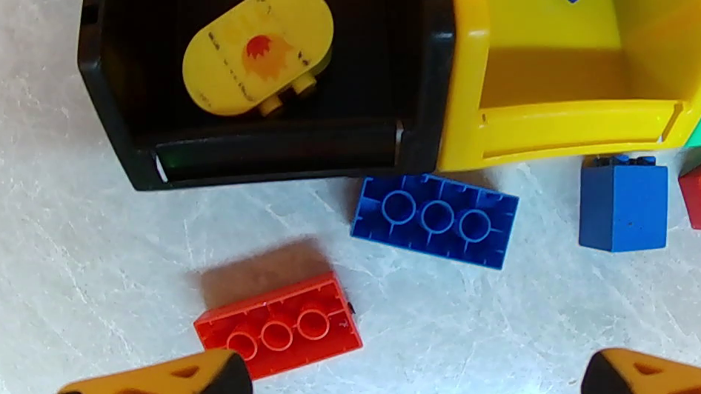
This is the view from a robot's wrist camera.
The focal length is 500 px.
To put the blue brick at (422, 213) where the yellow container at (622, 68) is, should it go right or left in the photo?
Right.
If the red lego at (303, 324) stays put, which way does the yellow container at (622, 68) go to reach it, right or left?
Left.
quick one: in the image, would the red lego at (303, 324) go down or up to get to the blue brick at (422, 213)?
Up.
